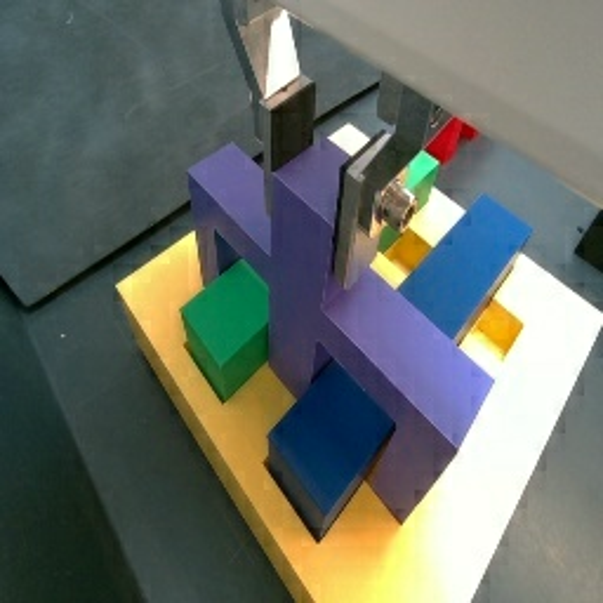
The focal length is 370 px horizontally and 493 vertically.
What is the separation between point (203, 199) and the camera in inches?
7.46

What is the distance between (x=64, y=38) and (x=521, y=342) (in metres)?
0.38

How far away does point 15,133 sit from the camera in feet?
0.91

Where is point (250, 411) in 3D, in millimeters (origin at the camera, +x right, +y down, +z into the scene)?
(-23, 43, 199)

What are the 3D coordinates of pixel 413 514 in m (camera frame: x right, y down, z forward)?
(0.057, 0.076, 0.176)

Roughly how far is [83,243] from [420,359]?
0.28 metres

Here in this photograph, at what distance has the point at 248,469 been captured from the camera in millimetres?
183

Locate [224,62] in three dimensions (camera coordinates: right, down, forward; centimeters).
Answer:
(-6.9, -18.0, 36.4)

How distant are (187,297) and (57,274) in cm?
13.8

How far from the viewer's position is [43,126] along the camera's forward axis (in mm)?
286

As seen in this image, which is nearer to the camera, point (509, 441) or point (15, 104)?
point (509, 441)

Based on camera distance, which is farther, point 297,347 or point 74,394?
point 74,394

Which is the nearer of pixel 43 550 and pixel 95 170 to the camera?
pixel 43 550

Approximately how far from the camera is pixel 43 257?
0.29 m

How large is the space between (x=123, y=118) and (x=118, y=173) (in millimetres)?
36

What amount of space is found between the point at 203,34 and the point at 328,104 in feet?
0.50

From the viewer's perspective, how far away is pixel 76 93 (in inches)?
11.71

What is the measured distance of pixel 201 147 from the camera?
0.35 meters

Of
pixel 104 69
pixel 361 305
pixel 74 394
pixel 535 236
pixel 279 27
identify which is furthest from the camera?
pixel 535 236

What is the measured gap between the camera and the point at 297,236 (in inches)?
5.56

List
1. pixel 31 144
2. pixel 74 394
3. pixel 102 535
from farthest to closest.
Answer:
pixel 31 144, pixel 74 394, pixel 102 535

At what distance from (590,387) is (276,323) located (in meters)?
0.25

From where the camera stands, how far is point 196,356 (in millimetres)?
207
